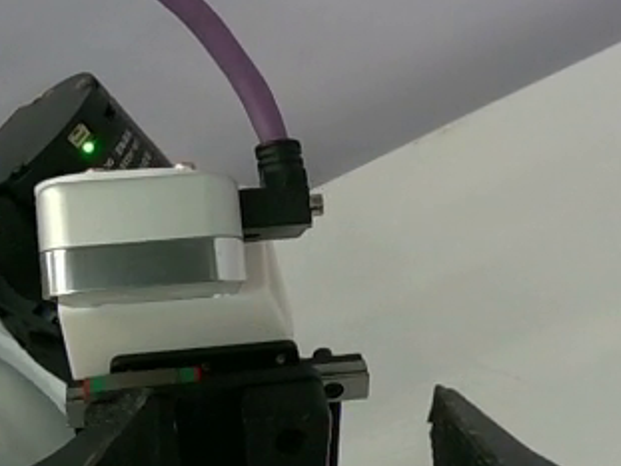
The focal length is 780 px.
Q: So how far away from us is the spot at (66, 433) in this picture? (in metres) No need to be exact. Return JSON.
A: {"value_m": 0.65}
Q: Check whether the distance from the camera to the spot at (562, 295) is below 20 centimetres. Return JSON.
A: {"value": false}
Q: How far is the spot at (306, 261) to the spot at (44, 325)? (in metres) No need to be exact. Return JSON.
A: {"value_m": 0.37}
